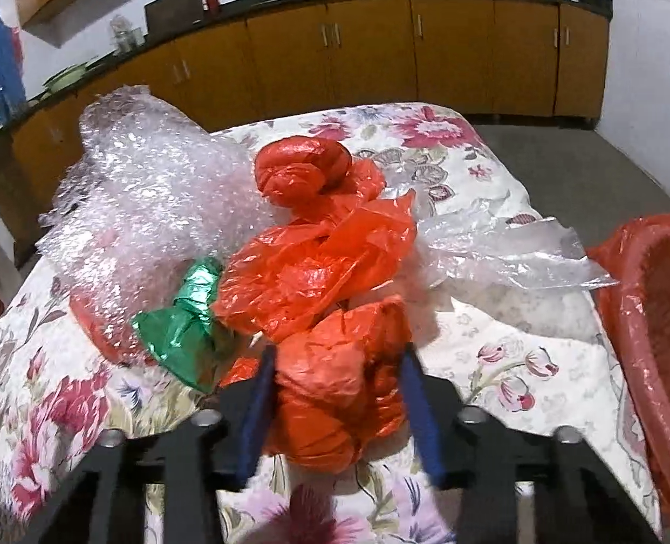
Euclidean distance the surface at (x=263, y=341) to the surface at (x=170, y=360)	0.056 metres
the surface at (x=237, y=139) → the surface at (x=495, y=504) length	0.455 metres
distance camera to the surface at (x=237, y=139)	0.409 metres
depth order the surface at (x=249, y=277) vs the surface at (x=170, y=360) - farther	The surface at (x=249, y=277)
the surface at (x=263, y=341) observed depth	0.175 metres
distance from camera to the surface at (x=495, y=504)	0.045 metres
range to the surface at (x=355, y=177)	0.212 metres
